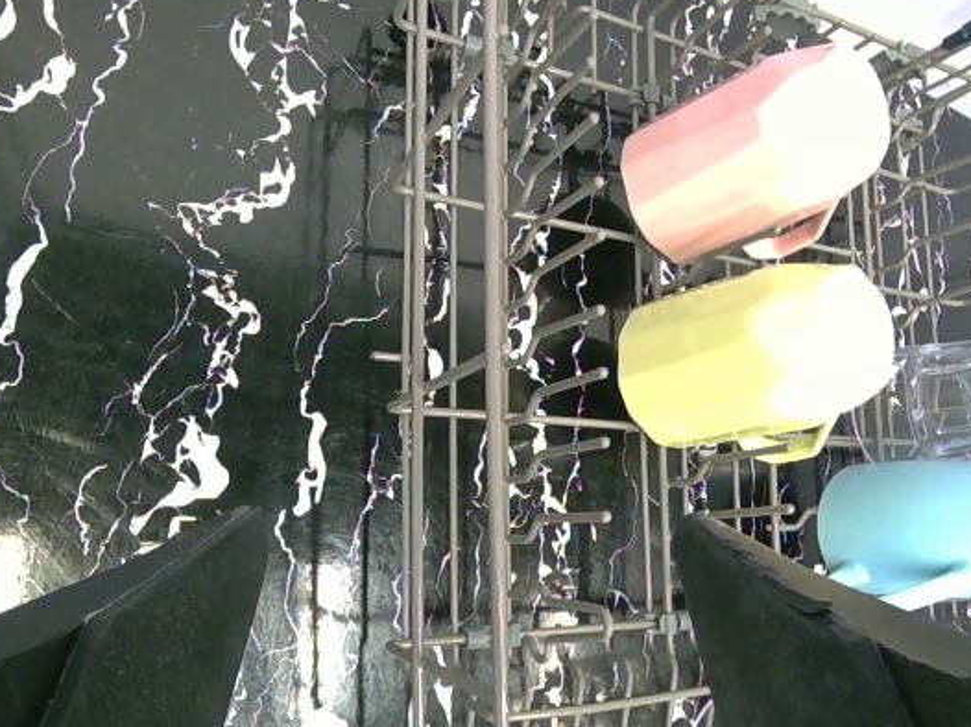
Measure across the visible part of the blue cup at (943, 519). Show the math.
Real span: about 7.6 cm
Opposite edges: (943, 462), (943, 598)
Span in the image = 598 - 462 = 136 px
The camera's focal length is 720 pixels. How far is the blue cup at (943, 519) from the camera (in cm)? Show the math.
Depth = focal length * real span / span in the image = 720 * 7.6 / 136 = 40.2 cm
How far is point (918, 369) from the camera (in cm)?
43.5
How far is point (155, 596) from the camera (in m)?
0.098
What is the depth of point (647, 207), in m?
0.384
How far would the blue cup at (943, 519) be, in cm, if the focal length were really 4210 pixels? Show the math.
Depth = focal length * real span / span in the image = 4210 * 7.6 / 136 = 235.3 cm
